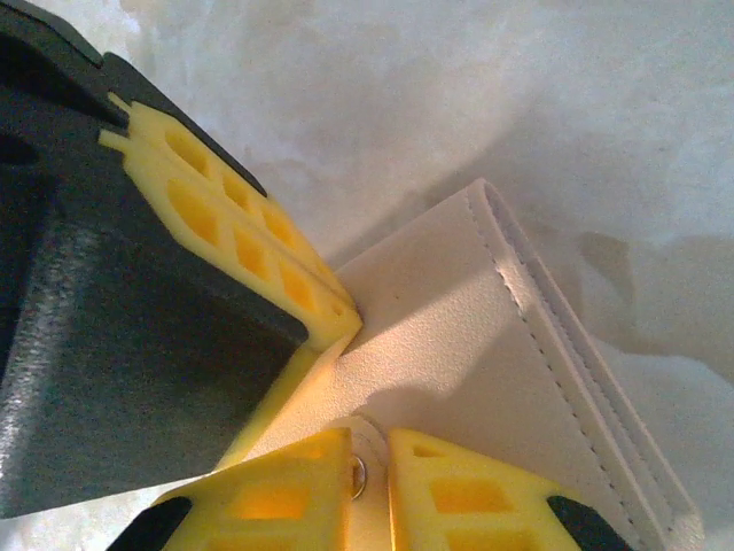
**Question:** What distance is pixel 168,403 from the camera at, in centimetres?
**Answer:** The depth is 6.5 cm.

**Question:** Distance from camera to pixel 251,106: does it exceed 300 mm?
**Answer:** no

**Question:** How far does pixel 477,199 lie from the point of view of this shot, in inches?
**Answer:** It's roughly 3.6 in from the lens.

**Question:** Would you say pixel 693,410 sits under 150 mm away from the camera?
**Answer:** yes

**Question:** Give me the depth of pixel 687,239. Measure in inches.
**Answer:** Roughly 3.3 in.

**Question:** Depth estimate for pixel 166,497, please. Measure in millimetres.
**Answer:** 65 mm from the camera.

